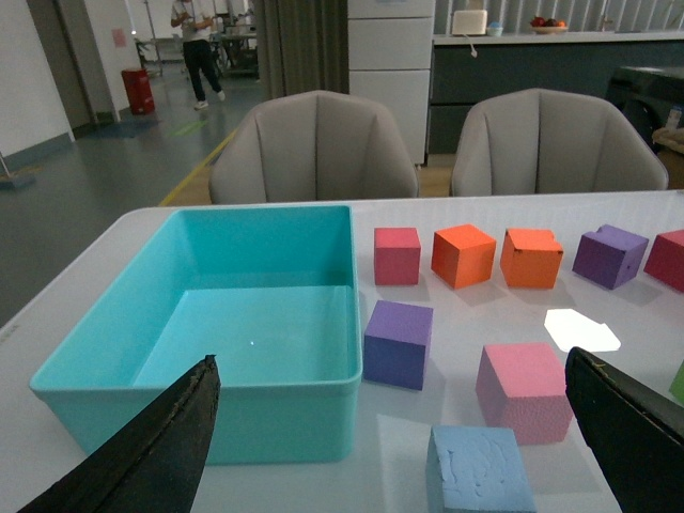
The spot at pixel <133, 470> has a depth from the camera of 0.066 m.
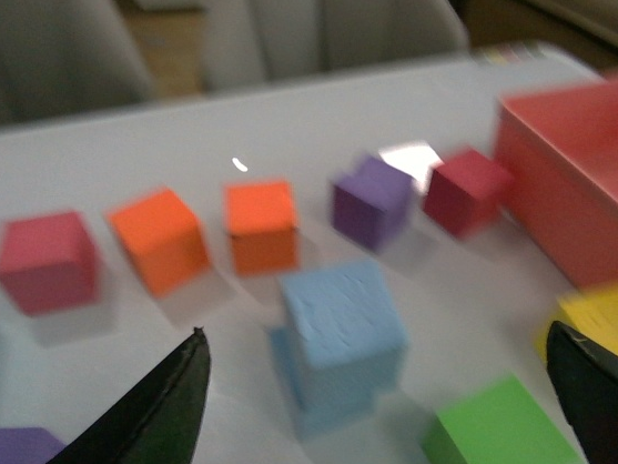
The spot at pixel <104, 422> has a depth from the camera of 0.073 m.
